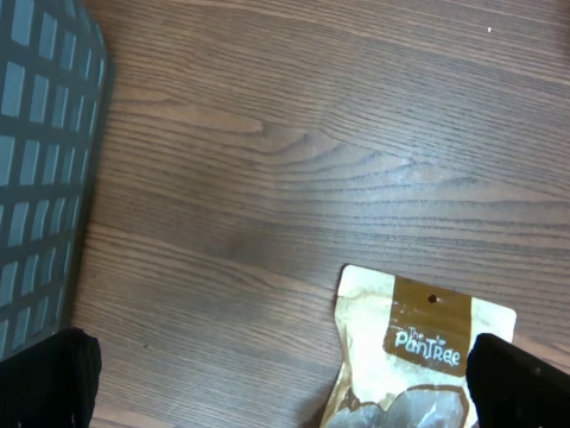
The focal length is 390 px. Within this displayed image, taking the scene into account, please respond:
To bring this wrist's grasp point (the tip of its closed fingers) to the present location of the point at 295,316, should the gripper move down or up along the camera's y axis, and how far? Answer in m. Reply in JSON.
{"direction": "down", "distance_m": 0.056}

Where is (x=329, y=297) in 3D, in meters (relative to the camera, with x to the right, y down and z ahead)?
(0.038, 0.073, 0.335)

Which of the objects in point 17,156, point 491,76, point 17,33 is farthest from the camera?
point 491,76

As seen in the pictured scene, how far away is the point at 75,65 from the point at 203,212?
143 mm

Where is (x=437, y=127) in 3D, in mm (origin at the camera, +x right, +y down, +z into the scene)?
(127, -72, 323)

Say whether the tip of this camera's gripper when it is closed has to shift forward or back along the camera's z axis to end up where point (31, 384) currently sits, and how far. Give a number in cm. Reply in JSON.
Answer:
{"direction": "back", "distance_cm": 2.3}

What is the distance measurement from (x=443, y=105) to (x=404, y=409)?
0.827ft

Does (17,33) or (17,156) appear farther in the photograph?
(17,156)

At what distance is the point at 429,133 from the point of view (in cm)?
32.3

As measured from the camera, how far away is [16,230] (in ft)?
0.732

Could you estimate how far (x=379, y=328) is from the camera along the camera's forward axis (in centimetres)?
31.1

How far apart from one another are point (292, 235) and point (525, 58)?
24.1 centimetres

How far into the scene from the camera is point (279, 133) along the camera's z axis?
325mm

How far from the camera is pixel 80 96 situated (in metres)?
0.269

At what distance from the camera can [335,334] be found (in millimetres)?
338

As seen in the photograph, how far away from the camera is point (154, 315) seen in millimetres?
340

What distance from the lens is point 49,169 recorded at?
9.72 inches

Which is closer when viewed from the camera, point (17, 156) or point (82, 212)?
point (17, 156)

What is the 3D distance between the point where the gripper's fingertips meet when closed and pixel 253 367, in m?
0.269

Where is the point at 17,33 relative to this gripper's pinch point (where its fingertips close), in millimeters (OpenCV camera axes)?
(-130, -123, 92)

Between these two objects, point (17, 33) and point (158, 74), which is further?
point (158, 74)

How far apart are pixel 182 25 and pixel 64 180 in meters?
0.159

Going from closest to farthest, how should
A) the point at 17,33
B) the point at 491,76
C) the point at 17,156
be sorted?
the point at 17,33, the point at 17,156, the point at 491,76

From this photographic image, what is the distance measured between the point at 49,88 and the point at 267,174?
16.7 centimetres

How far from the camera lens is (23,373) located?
7.0cm

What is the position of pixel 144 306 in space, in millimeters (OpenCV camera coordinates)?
(-125, 82, 340)

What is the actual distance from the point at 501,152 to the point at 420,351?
0.177 m
